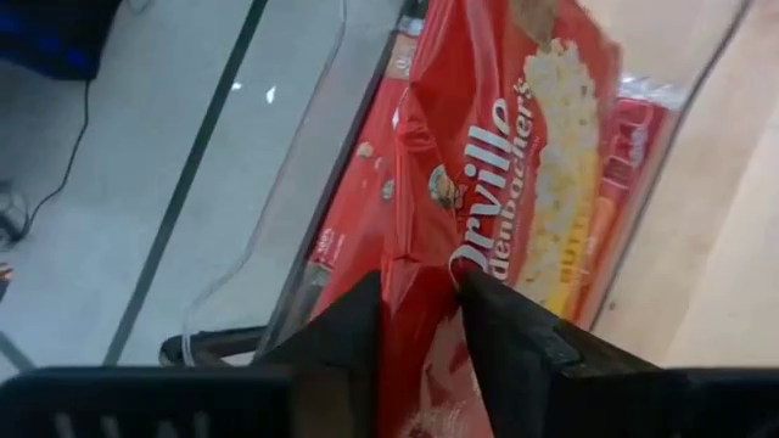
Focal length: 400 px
How far is the popcorn bag at pixel (511, 183) from the end of the gripper fingers? The gap is 39 millimeters.
